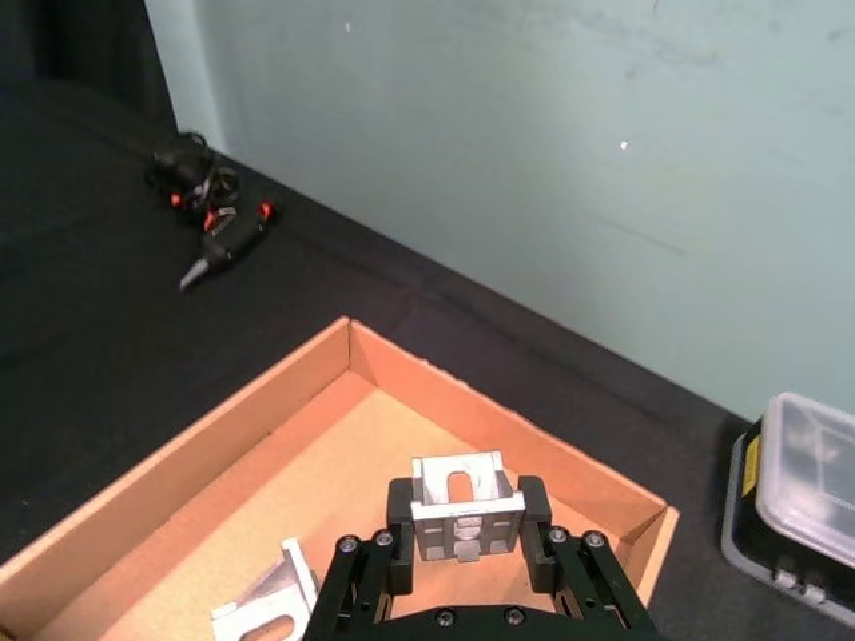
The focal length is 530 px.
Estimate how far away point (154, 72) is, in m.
0.80
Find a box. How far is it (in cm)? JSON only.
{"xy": [788, 533], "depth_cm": 23.3}
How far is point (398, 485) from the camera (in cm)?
16.0
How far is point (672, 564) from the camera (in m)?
0.26
